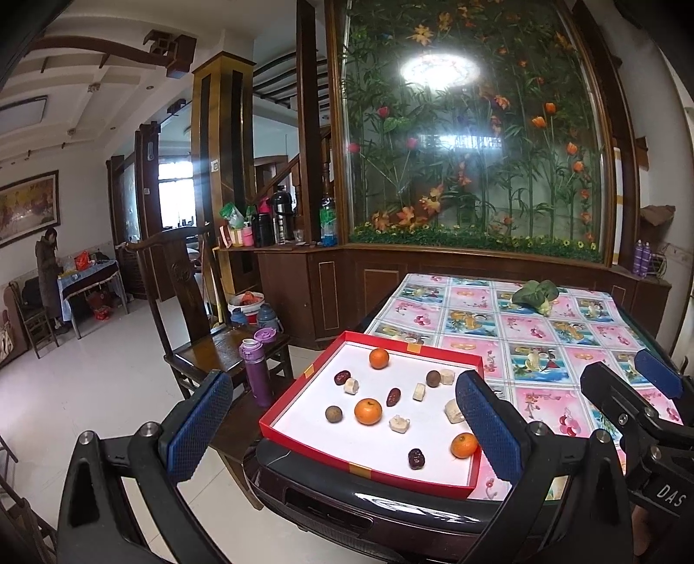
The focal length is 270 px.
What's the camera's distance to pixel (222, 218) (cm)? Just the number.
193
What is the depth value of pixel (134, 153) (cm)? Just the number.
257
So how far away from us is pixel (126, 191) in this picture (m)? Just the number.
2.96
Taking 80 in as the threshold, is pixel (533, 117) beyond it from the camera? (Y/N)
N
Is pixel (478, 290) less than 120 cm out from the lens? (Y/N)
Y
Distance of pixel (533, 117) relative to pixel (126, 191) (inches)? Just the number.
197
